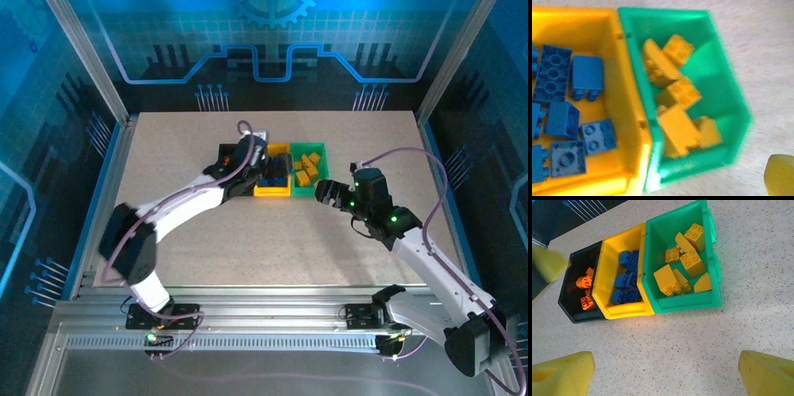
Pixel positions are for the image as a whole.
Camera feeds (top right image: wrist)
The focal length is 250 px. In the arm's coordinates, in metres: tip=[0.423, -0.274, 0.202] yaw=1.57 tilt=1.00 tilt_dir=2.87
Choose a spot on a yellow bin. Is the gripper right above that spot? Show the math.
Yellow bin: pixel (583, 25)
Where the gripper would land: (574, 187)
Offset right in the image ~ -0.012 m (measured parallel to the ground, though from here the point appears right of the landing spot)
Offset up in the image ~ 0.148 m
Image right, in the arm's axes = (cos(yaw), sin(yaw)) = (cos(1.57), sin(1.57)) = (0.001, 1.000)
Image up, in the arm's axes = (-sin(yaw), cos(yaw)) = (-1.000, 0.001)
Move = offset right * image right + offset up * image up = -0.012 * (0.001, 1.000) + 0.148 * (-1.000, 0.001) = (-0.148, -0.012) m
Goal = tip + move = (0.423, -0.274) + (-0.148, -0.012) = (0.275, -0.286) m
Length of the move = sqrt((-0.148)**2 + (-0.012)**2) = 0.148 m
Lined up (within 0.02 m)? 0.148 >= 0.02, so no
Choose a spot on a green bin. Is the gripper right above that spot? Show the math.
Green bin: pixel (733, 113)
Where the gripper would land: (574, 187)
Offset right in the image ~ 0.160 m
Offset up in the image ~ 0.078 m
Image right, in the arm's axes = (cos(yaw), sin(yaw)) = (cos(1.57), sin(1.57)) = (0.001, 1.000)
Image up, in the arm's axes = (-sin(yaw), cos(yaw)) = (-1.000, 0.001)
Move = offset right * image right + offset up * image up = 0.160 * (0.001, 1.000) + 0.078 * (-1.000, 0.001) = (-0.078, 0.160) m
Goal = tip + move = (0.423, -0.274) + (-0.078, 0.160) = (0.345, -0.114) m
Length of the move = sqrt((-0.078)**2 + 0.160**2) = 0.178 m
Lined up (within 0.02 m)? 0.178 >= 0.02, so no
